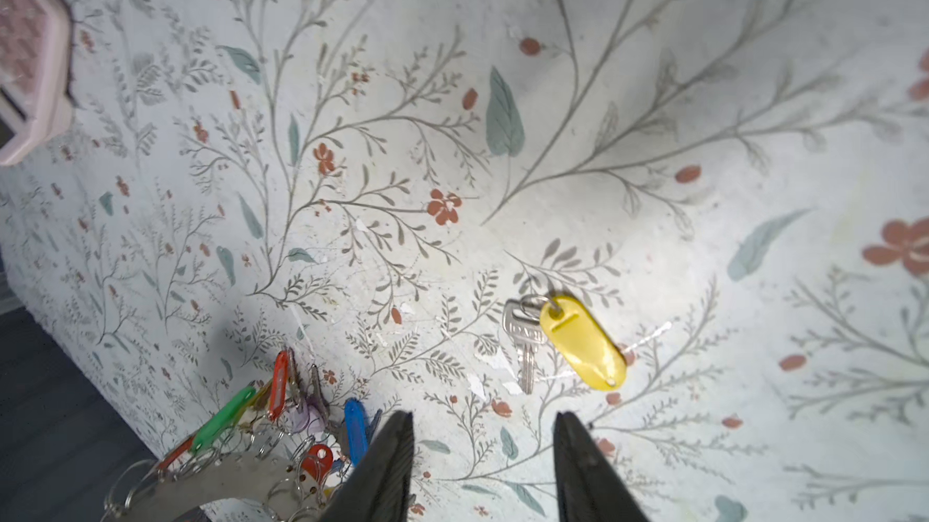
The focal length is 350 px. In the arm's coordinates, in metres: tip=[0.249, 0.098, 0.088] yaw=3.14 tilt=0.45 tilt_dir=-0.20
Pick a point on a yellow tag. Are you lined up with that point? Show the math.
Yellow tag: at (581, 343)
Where the gripper would land: (555, 285)
Offset right in the image ≈ 0.015 m
Offset up in the image ≈ -0.023 m
Image right, in the arm's axes = (cos(yaw), sin(yaw)) = (cos(3.14), sin(3.14)) = (-1.000, 0.002)
Image up, in the arm's axes = (-sin(yaw), cos(yaw)) = (-0.002, -1.000)
Move = offset right × image right + offset up × image up = 0.015 × (-1.000, 0.002) + (-0.023) × (-0.002, -1.000) = (-0.015, 0.023) m
Target = tip + move = (0.249, 0.098) + (-0.015, 0.023) = (0.234, 0.121) m
Distance to move = √((-0.015)² + 0.023²) = 0.027 m
Lined up (within 0.02 m)? 0.027 ≥ 0.02, so no
